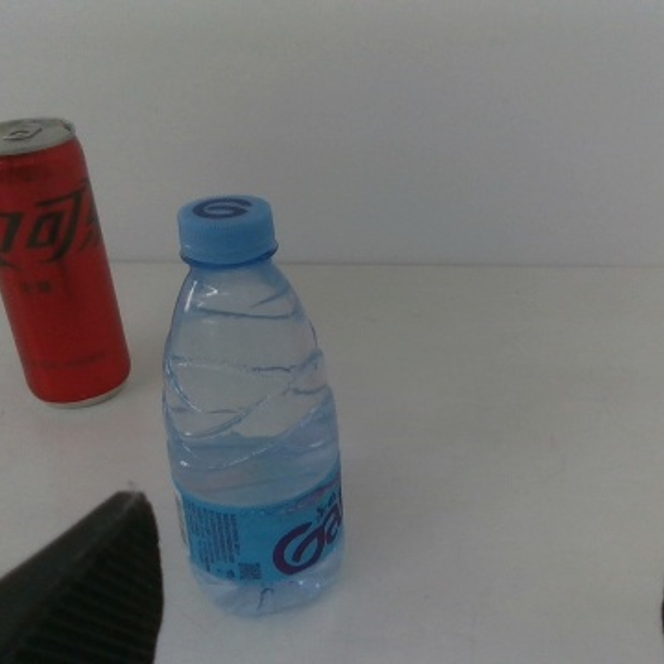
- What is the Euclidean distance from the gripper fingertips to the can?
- 0.361 m.
